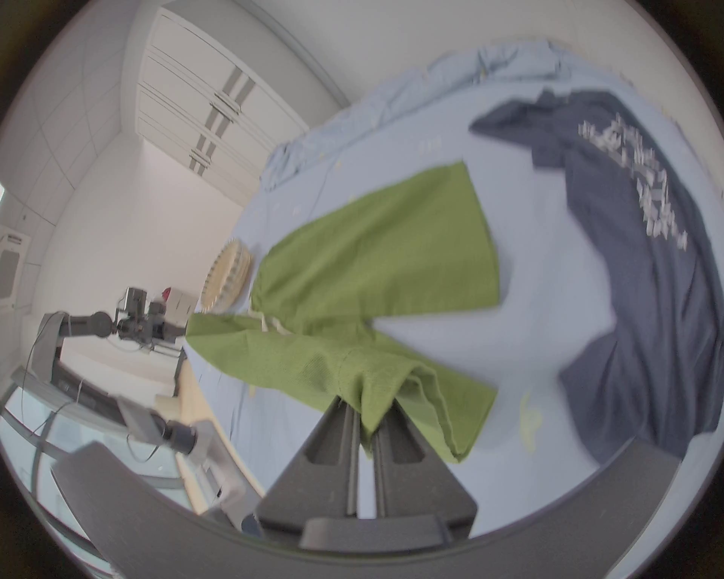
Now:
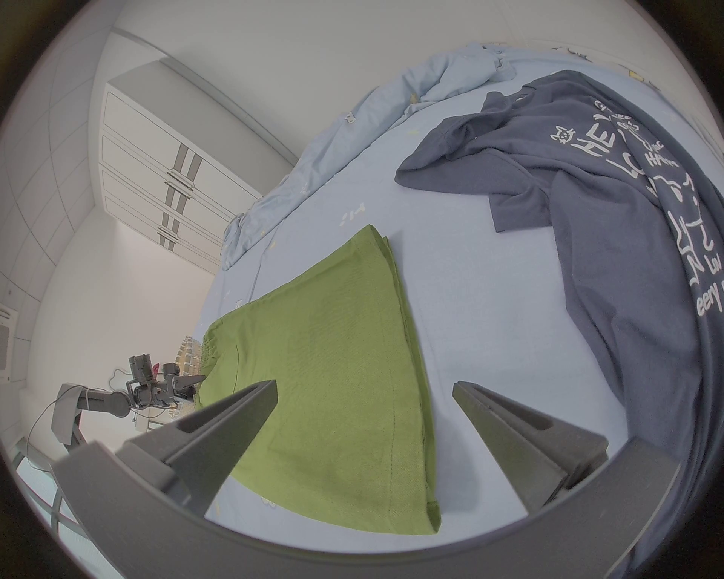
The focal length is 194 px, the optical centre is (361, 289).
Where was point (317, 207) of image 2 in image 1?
[389, 138]
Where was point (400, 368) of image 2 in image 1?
[475, 223]
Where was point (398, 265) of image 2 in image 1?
[470, 177]
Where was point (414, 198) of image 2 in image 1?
[482, 142]
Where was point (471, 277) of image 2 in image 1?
[517, 187]
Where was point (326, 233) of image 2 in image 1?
[404, 155]
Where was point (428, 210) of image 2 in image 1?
[492, 151]
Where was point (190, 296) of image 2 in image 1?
[212, 222]
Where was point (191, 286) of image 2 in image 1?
[215, 213]
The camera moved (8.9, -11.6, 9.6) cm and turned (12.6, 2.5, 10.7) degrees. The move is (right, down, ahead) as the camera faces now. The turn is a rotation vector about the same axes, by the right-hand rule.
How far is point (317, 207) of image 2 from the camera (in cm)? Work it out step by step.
Match in image 1: (389, 138)
Lens distortion: too large to triangulate
Estimated depth ≈ 42.3 cm
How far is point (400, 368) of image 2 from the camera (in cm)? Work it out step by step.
Match in image 1: (475, 223)
Lens distortion: too large to triangulate
Estimated depth ≈ 13.7 cm
